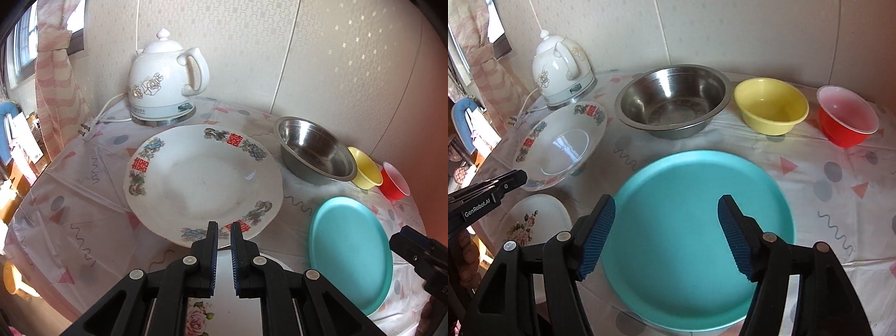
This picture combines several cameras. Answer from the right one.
> how wide the steel bowl at [672, 103] is? Use centimeters. Answer in a sentence.
In reality, the steel bowl at [672, 103] is 16.6 centimeters wide.
